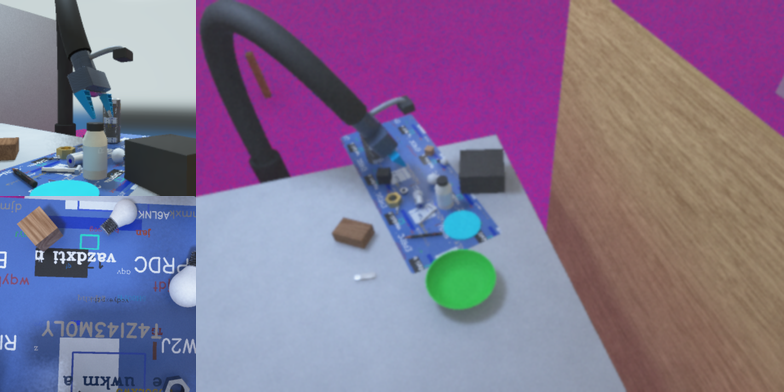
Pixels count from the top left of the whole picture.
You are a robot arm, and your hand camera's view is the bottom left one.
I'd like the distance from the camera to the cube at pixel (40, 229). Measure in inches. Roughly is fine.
8 inches
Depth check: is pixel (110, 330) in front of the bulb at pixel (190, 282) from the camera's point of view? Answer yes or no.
No
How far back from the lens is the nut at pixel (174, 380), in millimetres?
205 millimetres
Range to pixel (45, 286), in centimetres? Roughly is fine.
23 centimetres
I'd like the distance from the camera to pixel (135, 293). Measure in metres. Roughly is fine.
0.22 metres
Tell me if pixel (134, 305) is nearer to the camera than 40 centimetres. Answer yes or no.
Yes
